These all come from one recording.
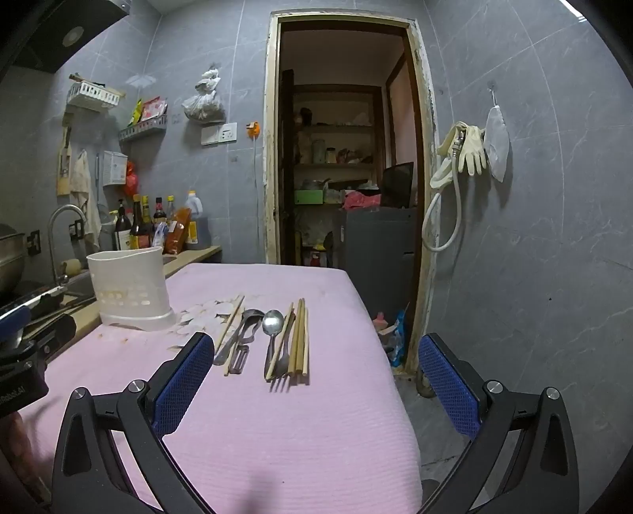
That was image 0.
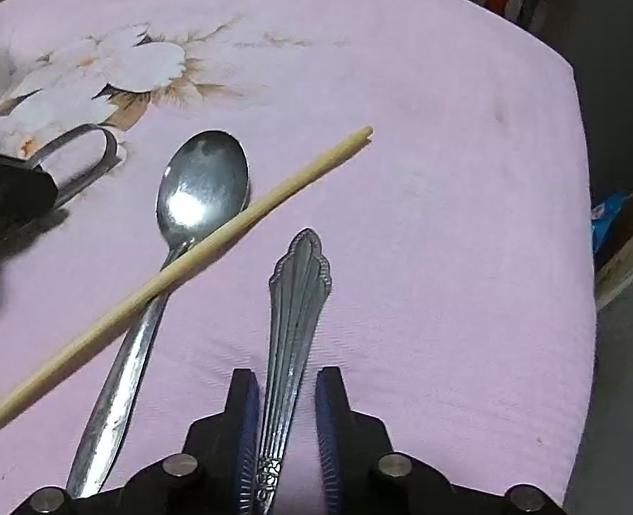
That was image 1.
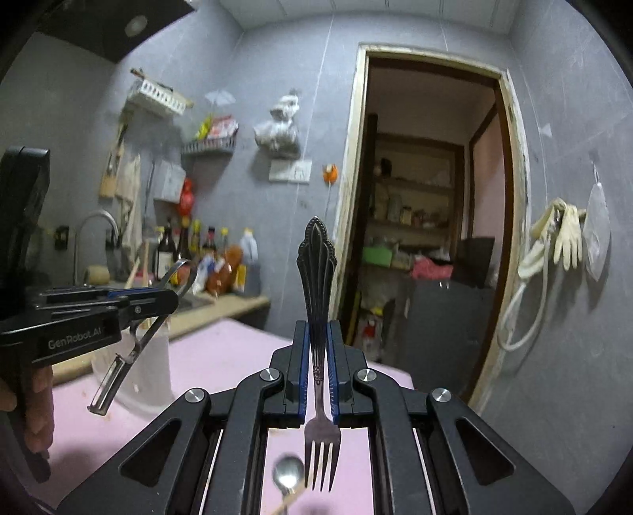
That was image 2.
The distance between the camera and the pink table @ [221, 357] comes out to 16.6 in.
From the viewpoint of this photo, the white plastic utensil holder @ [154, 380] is 8.4 in away.
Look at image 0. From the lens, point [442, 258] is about 39.1 in away.
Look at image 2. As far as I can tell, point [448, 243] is 73.5 in from the camera.
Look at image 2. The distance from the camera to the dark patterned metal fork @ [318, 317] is 4.8 in.
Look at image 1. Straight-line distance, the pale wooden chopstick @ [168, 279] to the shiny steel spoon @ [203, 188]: 1.4 in.
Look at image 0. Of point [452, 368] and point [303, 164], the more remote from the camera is point [303, 164].
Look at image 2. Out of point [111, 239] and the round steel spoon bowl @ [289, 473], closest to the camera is the round steel spoon bowl @ [289, 473].
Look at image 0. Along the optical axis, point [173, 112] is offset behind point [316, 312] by 17.9 in.
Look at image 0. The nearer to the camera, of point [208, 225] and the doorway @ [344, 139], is point [208, 225].
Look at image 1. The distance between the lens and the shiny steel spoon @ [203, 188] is 5.9 in.
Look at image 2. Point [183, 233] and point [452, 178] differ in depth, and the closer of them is point [183, 233].
